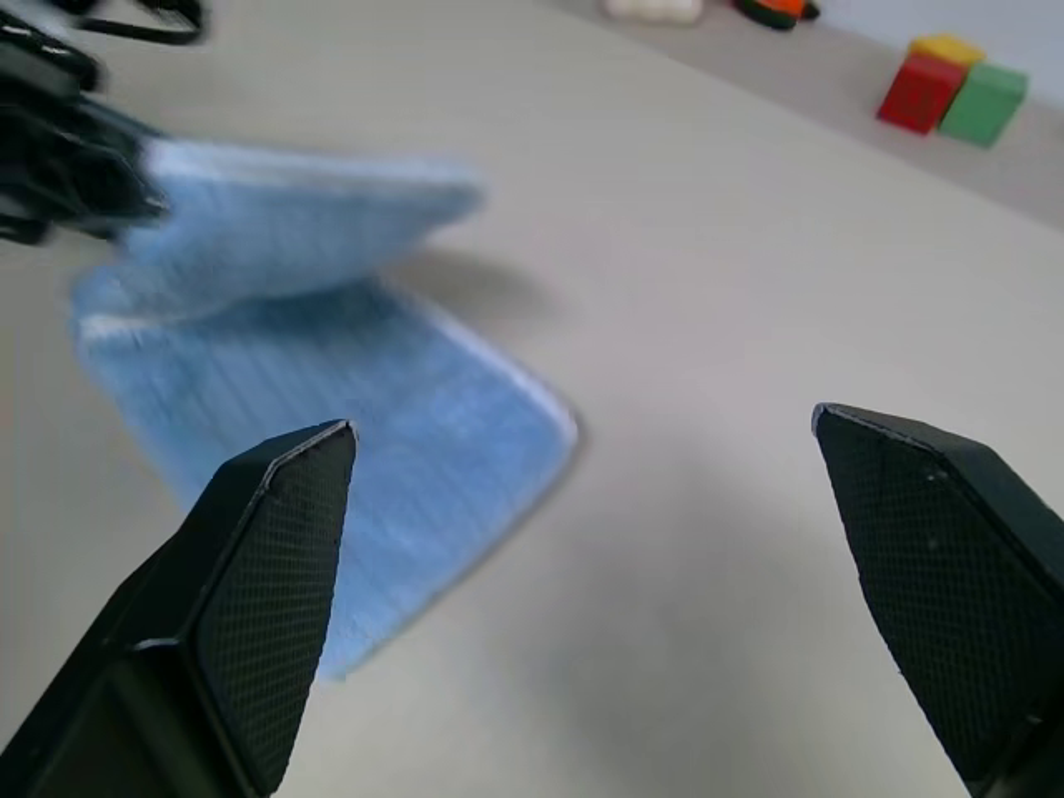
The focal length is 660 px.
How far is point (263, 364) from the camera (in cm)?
26.6
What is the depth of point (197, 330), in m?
0.274
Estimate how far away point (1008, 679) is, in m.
0.062
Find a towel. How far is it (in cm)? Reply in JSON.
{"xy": [384, 433], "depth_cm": 24.9}
